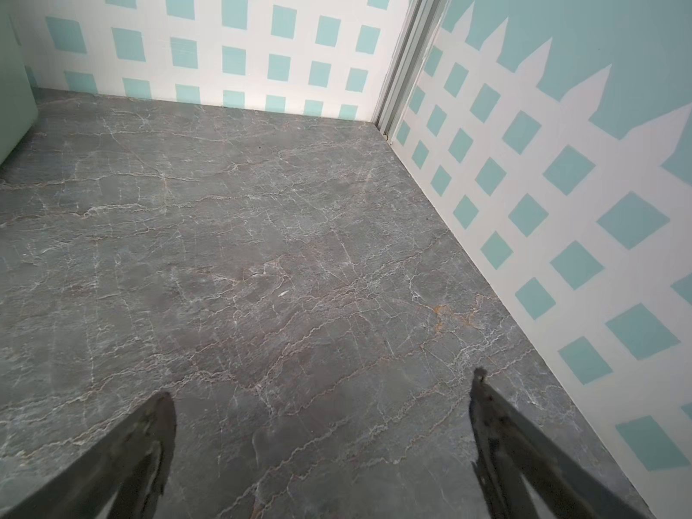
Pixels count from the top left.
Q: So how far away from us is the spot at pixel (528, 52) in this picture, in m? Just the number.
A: 0.30
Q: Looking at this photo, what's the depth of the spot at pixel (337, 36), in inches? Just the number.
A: 15
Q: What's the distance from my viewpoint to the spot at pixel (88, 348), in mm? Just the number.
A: 152
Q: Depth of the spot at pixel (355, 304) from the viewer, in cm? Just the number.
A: 23
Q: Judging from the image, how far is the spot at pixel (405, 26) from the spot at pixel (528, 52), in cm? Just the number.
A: 19
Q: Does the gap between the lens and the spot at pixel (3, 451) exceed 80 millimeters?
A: Yes.
